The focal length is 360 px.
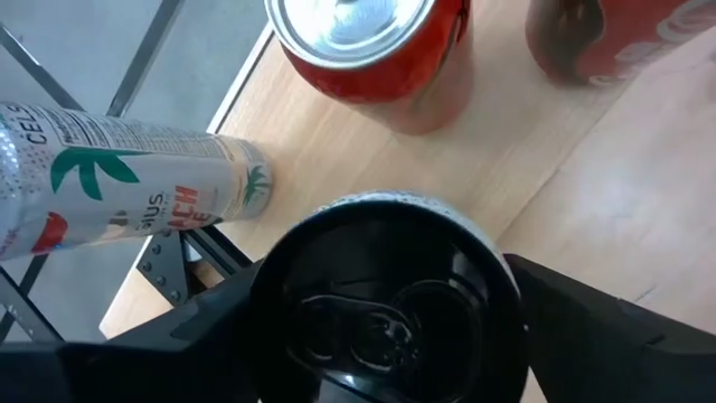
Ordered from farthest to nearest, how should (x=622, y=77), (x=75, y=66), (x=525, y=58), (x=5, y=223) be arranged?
(x=75, y=66)
(x=525, y=58)
(x=622, y=77)
(x=5, y=223)

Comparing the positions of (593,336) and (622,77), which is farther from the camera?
(622,77)

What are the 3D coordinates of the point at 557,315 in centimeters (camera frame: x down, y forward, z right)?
(2.4, 7.9, 4.3)

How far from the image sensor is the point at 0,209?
109 millimetres

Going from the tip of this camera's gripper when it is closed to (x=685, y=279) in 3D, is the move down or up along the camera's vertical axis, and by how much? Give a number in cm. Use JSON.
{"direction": "down", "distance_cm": 2.6}

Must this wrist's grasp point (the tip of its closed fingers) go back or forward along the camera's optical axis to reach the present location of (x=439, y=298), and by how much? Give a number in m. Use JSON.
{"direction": "back", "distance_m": 0.031}

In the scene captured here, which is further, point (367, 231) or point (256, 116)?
point (256, 116)

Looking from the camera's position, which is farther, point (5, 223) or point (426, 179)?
point (426, 179)

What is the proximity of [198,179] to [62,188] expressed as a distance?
62 mm

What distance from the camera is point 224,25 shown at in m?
1.283

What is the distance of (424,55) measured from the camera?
0.344 ft

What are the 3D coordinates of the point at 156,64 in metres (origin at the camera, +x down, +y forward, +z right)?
(-0.545, 1.393, -0.796)

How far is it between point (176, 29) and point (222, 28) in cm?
21.1

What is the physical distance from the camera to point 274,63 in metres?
0.245

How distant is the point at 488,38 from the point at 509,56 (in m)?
0.016

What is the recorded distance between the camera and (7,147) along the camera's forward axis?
0.109m

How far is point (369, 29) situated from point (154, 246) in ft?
0.971

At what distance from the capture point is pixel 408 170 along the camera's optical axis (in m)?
0.222

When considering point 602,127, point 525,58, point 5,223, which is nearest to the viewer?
point 5,223

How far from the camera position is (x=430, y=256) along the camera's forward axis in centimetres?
7.9

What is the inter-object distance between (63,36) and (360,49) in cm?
204.6

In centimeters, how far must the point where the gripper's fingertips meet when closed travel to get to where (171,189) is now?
11.4

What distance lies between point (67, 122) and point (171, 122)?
143.0 cm

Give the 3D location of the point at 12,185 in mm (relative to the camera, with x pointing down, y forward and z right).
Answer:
(-6, 109, -106)

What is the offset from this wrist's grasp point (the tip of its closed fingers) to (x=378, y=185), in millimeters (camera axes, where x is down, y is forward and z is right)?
(-31, 119, 1)

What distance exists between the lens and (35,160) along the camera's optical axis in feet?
0.374

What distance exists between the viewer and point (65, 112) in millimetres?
135
